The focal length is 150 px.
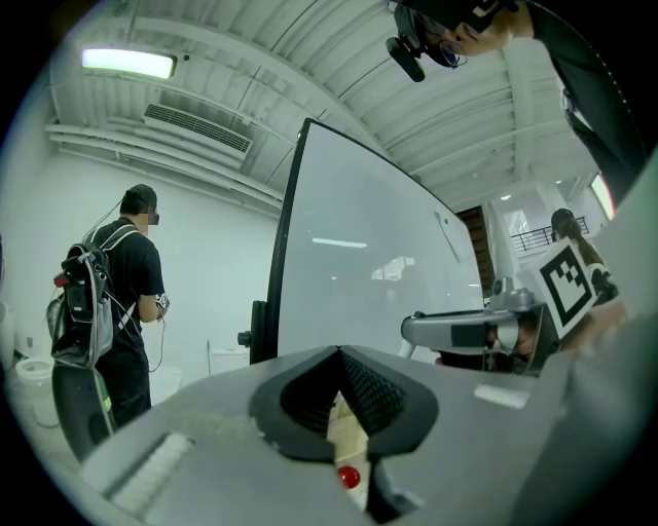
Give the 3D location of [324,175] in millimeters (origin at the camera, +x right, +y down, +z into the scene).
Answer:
(-16, -210, 336)

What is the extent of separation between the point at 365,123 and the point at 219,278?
2.235 meters

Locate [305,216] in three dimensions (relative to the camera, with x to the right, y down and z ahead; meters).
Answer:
(-0.047, -0.090, 0.283)

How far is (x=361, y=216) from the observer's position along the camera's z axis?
355 millimetres

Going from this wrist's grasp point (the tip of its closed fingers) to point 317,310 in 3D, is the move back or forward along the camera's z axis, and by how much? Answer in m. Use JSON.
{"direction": "forward", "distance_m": 0.137}

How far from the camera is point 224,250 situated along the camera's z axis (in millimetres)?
1623

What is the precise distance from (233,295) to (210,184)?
4.692 ft

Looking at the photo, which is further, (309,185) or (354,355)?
(309,185)

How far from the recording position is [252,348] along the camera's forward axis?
6.99 inches

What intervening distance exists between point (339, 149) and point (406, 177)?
32.7cm

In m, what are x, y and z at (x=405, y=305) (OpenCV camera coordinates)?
(0.182, 0.102, 0.350)

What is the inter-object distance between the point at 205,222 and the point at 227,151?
864 millimetres

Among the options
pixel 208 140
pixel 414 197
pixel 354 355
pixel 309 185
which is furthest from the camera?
pixel 208 140

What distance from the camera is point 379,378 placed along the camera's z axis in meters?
0.059

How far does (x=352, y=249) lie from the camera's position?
315 millimetres

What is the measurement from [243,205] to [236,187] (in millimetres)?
300

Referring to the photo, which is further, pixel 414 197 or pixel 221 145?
pixel 221 145

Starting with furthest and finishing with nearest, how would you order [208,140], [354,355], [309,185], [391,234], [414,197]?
[208,140], [414,197], [391,234], [309,185], [354,355]

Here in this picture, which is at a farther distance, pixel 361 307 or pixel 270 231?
pixel 270 231

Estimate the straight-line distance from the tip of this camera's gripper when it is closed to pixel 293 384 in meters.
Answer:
0.058

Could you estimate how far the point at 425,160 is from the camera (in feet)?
4.588

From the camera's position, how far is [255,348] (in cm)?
17.9

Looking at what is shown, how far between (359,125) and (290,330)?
1631 millimetres

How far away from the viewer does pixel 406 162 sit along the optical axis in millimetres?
1487

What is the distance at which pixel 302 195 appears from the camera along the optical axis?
0.292m

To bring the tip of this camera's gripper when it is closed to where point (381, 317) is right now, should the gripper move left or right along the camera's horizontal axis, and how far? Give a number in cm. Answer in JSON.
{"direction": "right", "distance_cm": 9.9}

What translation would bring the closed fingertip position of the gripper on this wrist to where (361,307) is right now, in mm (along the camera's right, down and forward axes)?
(51, 31, 180)
